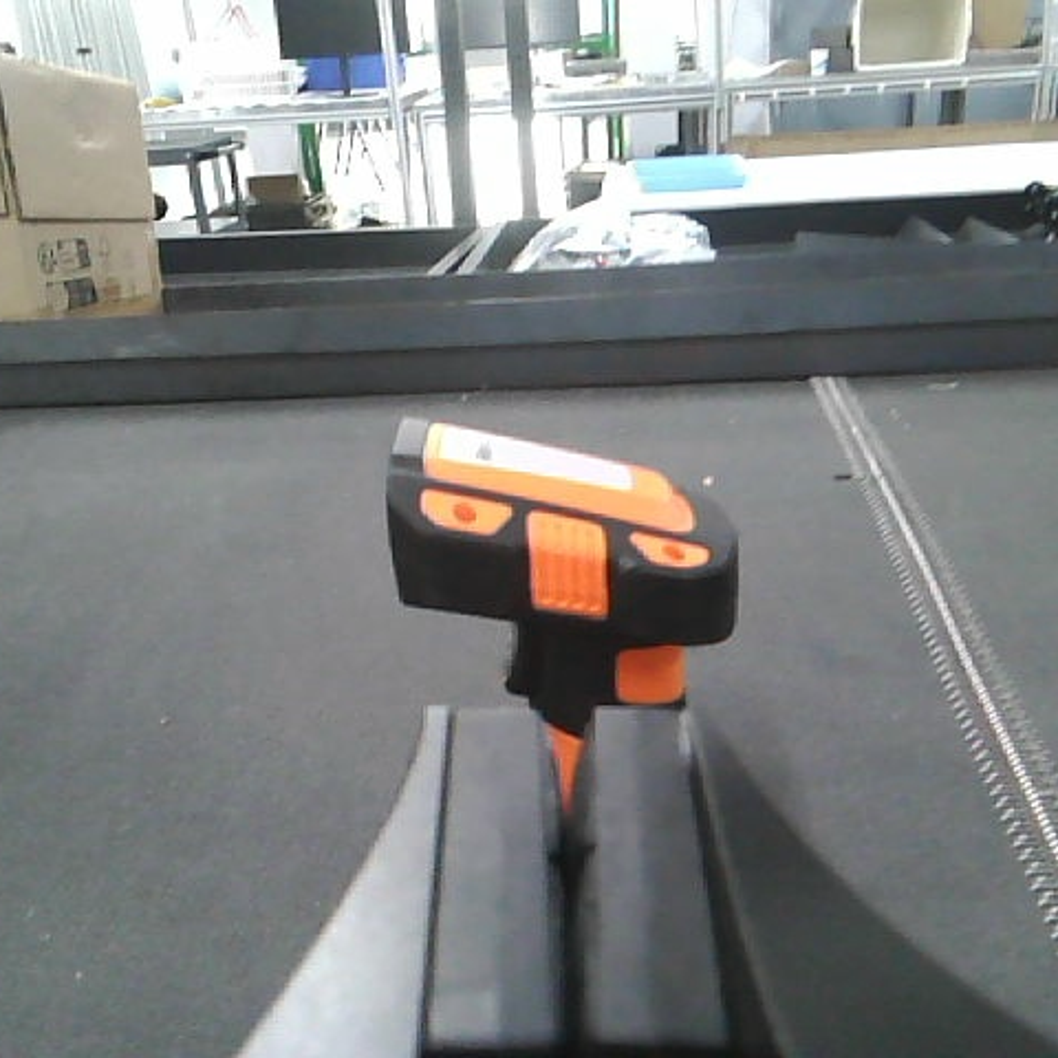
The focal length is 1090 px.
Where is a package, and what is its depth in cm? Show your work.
Pixel: (5, 177)
Edge pixels: (3, 57), (11, 319)
Size in the image = sqrt((11 - 3)**2 + (319 - 57)**2) = 262 px
Physical size ~ 21.9 cm
Depth = focal length * physical size / size in the image = 1090 * 21.9 / 262 = 91.1 cm
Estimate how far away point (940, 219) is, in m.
1.86
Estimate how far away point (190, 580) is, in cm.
65.1
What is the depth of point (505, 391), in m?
0.94
